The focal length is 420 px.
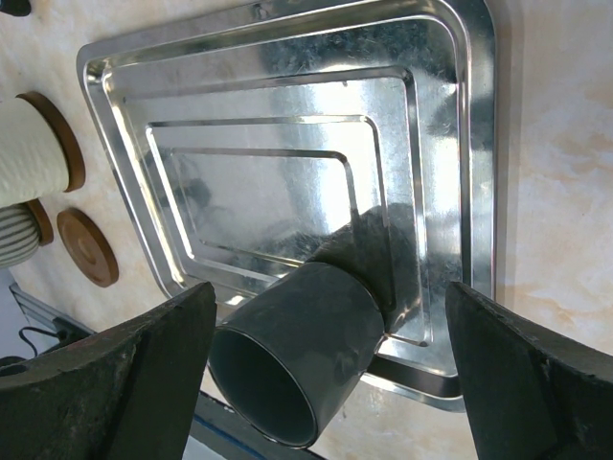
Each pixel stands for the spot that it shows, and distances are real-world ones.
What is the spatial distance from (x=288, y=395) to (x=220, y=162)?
0.572ft

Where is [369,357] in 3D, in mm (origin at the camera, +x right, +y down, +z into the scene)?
(41, 83, 267)

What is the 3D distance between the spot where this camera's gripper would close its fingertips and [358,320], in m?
0.119

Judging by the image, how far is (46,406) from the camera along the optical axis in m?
0.064

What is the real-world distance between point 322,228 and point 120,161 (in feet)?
0.733

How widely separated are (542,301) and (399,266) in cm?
8.3

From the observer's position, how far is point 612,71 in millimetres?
149

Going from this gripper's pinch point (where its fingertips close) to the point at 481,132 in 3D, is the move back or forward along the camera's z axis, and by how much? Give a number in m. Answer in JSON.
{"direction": "forward", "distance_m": 0.034}

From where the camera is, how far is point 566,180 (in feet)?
0.577

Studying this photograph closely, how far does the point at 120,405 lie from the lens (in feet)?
0.276

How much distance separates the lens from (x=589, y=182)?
17.0cm

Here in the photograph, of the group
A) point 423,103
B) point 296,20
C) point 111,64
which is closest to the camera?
point 423,103

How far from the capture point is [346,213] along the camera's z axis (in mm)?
263

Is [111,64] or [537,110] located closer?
[537,110]

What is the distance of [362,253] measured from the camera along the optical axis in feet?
0.883

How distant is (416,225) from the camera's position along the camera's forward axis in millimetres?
235

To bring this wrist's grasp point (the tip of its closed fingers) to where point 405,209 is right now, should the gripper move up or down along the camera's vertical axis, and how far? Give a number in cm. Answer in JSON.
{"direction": "up", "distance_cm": 3.3}

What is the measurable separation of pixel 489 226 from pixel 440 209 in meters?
0.030

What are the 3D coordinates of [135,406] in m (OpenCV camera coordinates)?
(-0.036, 0.038, 0.090)

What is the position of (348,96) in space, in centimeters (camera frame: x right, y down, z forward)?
(2.3, -7.3, 22.6)

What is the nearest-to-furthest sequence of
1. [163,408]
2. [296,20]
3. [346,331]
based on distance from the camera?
1. [163,408]
2. [296,20]
3. [346,331]

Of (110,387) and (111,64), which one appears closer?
(110,387)

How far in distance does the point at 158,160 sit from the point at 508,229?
0.951 feet

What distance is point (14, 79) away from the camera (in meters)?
0.473

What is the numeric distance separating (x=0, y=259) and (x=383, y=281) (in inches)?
22.27

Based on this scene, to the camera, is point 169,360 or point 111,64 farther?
point 111,64

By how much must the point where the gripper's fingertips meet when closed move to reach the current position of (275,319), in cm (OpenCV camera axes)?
(-2.6, 2.9, 8.9)
